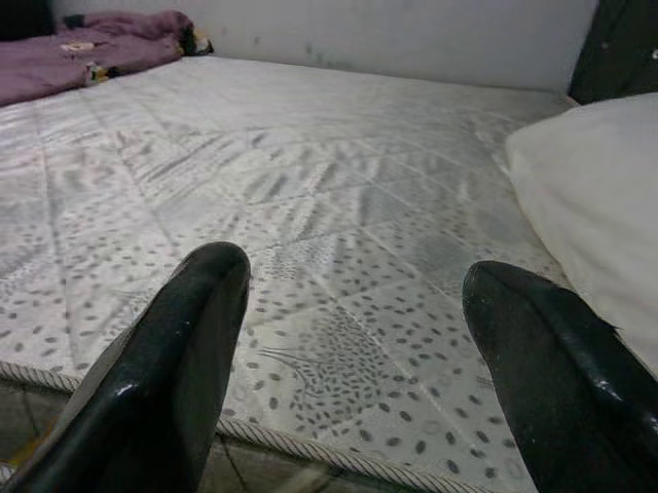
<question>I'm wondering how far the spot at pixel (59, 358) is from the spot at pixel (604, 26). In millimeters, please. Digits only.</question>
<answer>1376</answer>
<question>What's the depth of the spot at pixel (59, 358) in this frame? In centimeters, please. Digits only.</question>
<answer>29.1</answer>
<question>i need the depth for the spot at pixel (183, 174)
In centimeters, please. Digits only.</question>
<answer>57.7</answer>
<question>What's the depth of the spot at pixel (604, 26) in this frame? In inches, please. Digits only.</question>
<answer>43.2</answer>
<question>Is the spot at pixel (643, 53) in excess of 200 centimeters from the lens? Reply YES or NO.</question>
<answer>NO</answer>
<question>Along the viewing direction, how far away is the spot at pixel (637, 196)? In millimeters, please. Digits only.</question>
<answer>376</answer>
